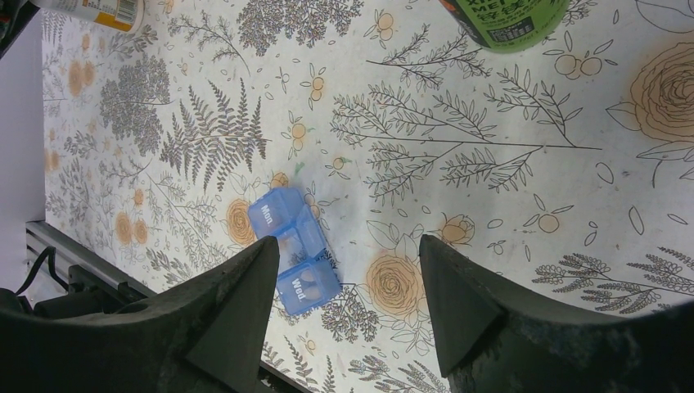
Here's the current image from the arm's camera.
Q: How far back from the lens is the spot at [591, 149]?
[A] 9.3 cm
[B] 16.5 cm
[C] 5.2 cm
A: [B] 16.5 cm
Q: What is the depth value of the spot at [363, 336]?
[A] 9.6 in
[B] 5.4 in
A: [A] 9.6 in
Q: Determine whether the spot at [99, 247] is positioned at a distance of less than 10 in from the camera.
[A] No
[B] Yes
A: [A] No
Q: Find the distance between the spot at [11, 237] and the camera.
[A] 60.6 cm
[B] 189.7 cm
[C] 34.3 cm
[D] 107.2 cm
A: [A] 60.6 cm
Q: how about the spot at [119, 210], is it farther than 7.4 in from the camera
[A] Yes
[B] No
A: [A] Yes
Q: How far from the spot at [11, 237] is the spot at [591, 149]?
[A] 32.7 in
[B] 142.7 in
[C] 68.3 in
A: [A] 32.7 in
